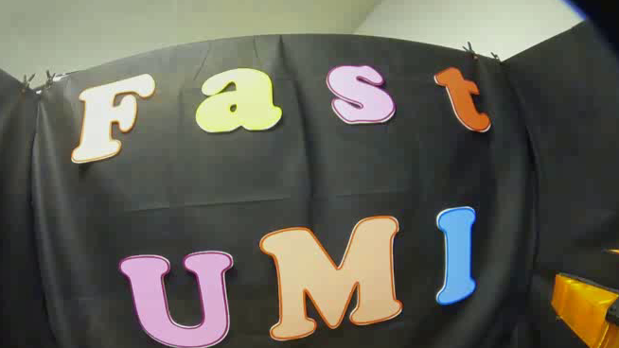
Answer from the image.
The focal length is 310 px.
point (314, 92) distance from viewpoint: 0.880 meters
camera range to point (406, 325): 0.693 meters
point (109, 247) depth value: 0.665 meters
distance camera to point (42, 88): 0.829 meters
